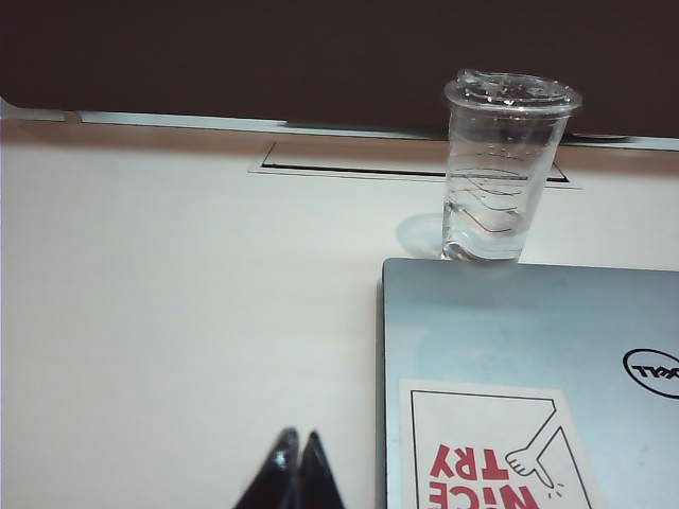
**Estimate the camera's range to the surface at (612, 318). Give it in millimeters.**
326 millimeters

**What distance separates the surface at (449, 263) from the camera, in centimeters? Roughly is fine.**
38 centimeters

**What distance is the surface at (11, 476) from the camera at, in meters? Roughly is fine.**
0.24 meters

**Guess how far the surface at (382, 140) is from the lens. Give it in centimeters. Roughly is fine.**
69 centimeters

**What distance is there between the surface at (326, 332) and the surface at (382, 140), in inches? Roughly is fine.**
17 inches

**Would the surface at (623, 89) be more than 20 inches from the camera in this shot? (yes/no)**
yes

